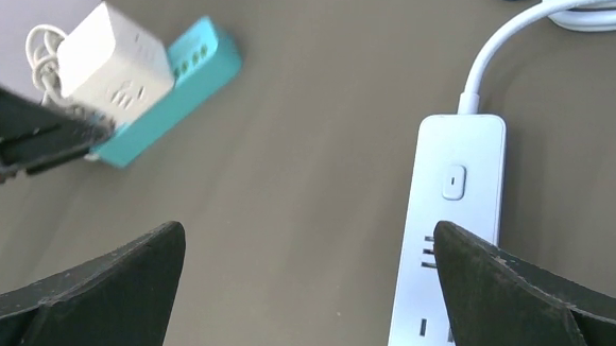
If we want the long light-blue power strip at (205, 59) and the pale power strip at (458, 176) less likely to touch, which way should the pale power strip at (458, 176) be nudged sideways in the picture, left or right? right
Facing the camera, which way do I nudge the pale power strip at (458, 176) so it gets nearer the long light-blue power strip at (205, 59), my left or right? right
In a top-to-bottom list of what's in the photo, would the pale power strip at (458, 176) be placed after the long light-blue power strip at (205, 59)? yes
